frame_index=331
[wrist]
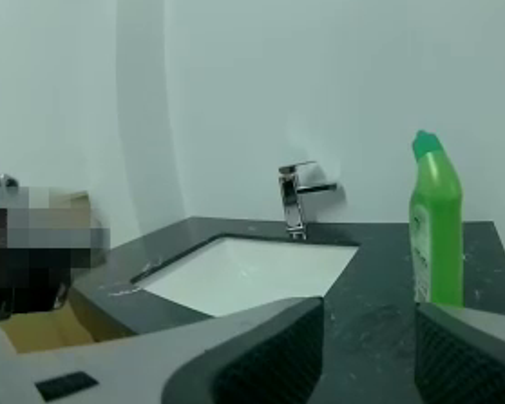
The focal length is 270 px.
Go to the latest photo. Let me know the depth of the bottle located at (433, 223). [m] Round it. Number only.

0.21

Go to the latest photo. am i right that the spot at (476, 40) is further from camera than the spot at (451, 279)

Yep.

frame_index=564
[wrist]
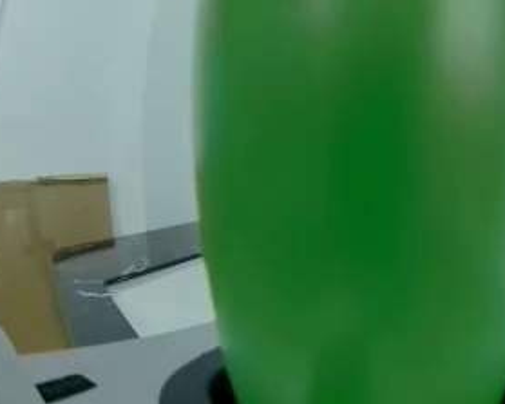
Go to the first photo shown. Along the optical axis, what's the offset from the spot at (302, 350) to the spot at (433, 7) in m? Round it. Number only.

0.31

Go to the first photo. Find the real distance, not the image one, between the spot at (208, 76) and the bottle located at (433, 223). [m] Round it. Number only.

0.83

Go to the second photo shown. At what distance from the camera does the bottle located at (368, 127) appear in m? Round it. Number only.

0.03

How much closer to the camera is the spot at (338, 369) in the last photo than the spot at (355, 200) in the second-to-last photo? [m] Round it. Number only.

0.63

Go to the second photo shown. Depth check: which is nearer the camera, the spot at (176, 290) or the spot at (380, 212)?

spot at (380, 212)

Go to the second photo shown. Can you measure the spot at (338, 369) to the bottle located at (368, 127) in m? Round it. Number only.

0.03

